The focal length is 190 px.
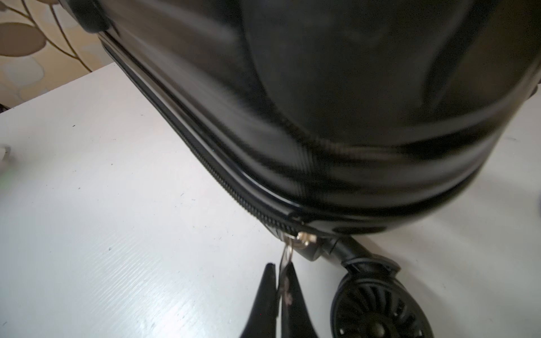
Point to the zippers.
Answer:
(234, 193)

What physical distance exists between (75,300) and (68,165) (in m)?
0.200

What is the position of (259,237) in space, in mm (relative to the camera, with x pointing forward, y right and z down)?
(185, -12, 64)

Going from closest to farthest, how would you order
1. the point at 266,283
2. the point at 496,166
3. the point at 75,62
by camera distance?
the point at 266,283 → the point at 496,166 → the point at 75,62

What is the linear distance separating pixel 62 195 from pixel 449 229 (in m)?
0.441

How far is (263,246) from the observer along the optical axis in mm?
180

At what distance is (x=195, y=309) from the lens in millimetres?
158

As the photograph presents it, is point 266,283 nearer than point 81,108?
Yes

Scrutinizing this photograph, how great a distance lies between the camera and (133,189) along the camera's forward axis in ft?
0.788

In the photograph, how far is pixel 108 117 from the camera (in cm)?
34.3

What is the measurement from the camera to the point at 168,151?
0.271 metres

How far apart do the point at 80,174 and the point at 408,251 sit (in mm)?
406

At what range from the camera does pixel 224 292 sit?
16.2cm

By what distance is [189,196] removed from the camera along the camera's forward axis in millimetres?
222

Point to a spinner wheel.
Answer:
(377, 307)

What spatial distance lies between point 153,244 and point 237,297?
0.342 ft

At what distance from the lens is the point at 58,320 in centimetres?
16.7

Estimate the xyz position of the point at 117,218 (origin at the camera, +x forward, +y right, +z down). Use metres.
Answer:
(0.219, -0.179, 0.055)

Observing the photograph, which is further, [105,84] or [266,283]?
[105,84]
